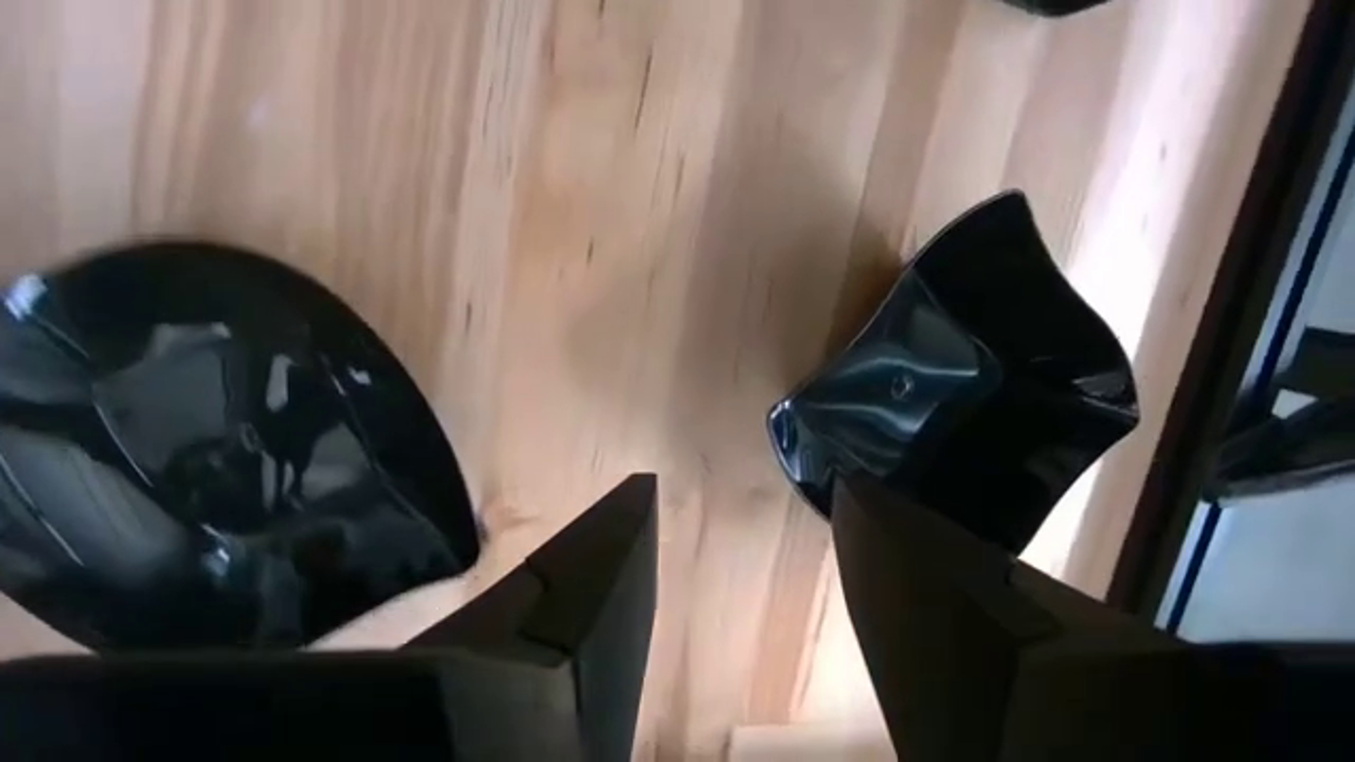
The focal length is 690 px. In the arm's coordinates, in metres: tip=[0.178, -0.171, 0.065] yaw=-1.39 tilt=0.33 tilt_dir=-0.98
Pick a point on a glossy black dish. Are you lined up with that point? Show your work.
Glossy black dish: at (970, 403)
Where the gripper would land: (641, 388)
Offset right in the picture ≈ 0.089 m
Offset up in the picture ≈ -0.006 m
Picture right, in the arm's axes = (cos(yaw), sin(yaw)) = (cos(-1.39), sin(-1.39)) = (0.180, -0.984)
Picture up, in the arm's axes = (-sin(yaw), cos(yaw)) = (0.984, 0.180)
Move = offset right × picture right + offset up × picture up = 0.089 × (0.180, -0.984) + (-0.006) × (0.984, 0.180) = (0.010, -0.089) m
New position = tip + move = (0.178, -0.171) + (0.010, -0.089) = (0.188, -0.260) m
Distance to move = √(0.010² + (-0.089)²) = 0.090 m
Lined up (within 0.02 m)? 0.090 ≥ 0.02, so no
